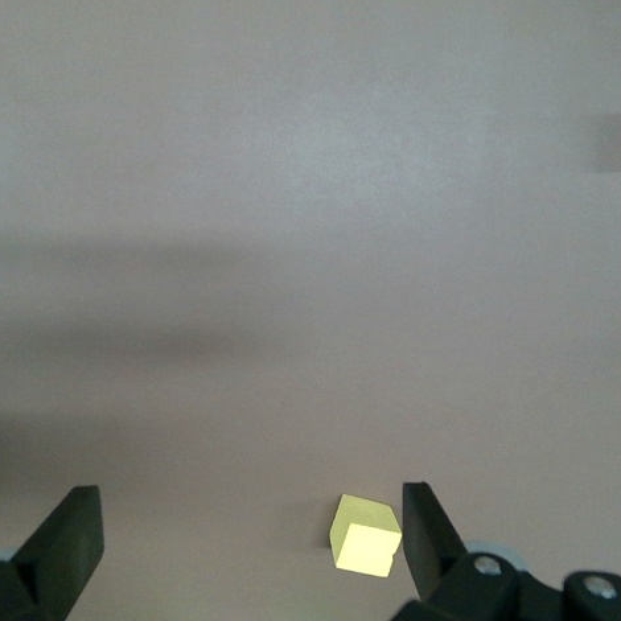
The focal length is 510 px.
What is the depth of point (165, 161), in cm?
53.3
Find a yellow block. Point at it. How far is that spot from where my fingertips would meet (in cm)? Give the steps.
Where the fingertips would meet: at (253, 492), depth ≈ 16.4 cm
Yellow block: at (365, 529), depth ≈ 56.9 cm
Forward = object depth − fingertip depth = 56.9 − 16.4 = 40.5 cm
Right of the fingertips ≈ 9.8 cm
Down from the fingertips ≈ 19.0 cm
Straight-line distance = √(forward² + right² + down²) = √(40.5² + 9.8² + 19.0²) = 45.8 cm
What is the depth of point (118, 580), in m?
0.64
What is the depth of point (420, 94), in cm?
52.9
